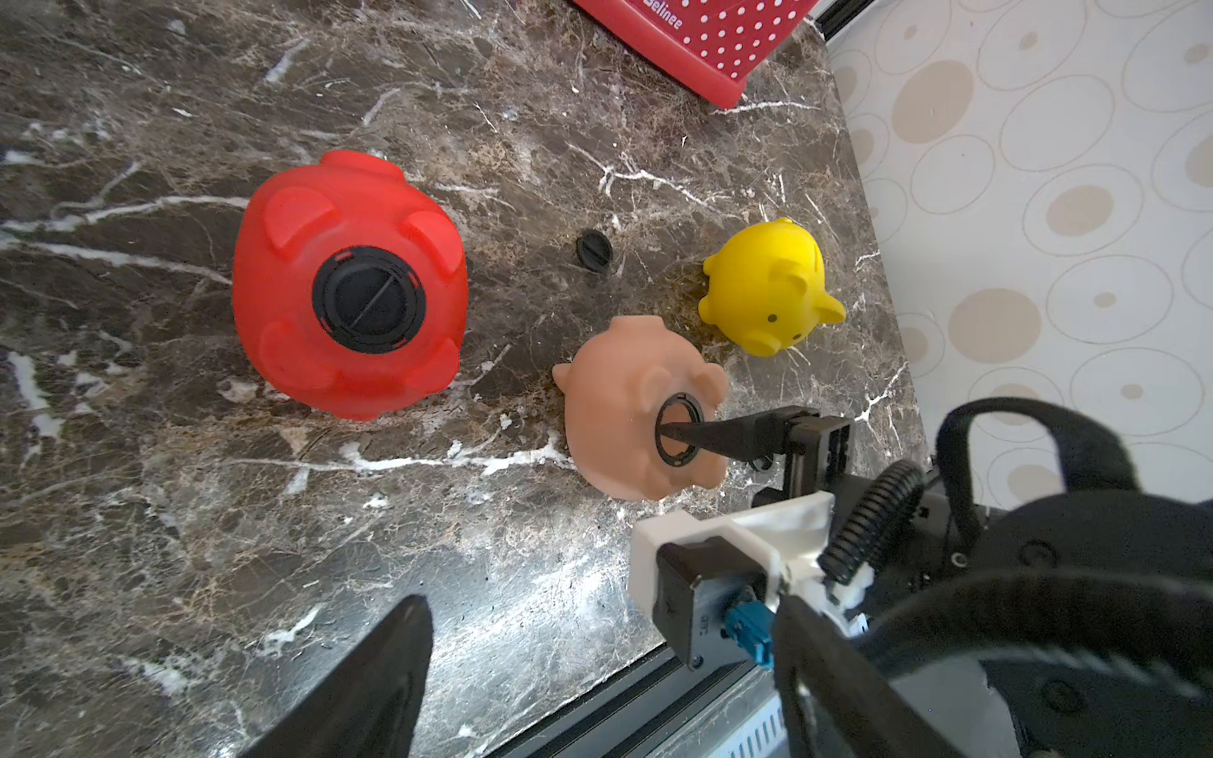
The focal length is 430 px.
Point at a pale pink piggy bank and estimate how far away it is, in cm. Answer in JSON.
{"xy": [637, 377], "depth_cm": 25.4}
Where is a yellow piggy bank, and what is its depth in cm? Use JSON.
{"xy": [768, 301], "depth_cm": 36.6}
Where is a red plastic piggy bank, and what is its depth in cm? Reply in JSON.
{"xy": [351, 266], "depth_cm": 18.2}
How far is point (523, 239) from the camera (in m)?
0.341
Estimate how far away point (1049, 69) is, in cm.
55.7
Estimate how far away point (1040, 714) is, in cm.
10.0
